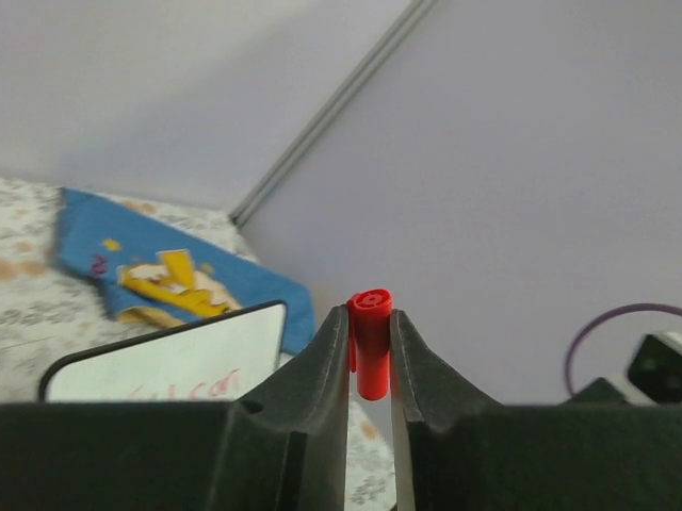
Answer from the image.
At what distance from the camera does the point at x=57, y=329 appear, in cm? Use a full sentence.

The picture puts the point at x=57, y=329 at a depth of 57.2cm.

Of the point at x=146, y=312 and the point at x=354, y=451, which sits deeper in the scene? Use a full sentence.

From the camera's viewpoint, the farther of the point at x=146, y=312 and the point at x=354, y=451 is the point at x=354, y=451.

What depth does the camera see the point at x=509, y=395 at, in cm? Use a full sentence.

The point at x=509, y=395 has a depth from the camera of 81.5cm.

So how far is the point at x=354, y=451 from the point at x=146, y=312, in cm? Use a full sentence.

The straight-line distance between the point at x=354, y=451 and the point at x=146, y=312 is 40.6cm.

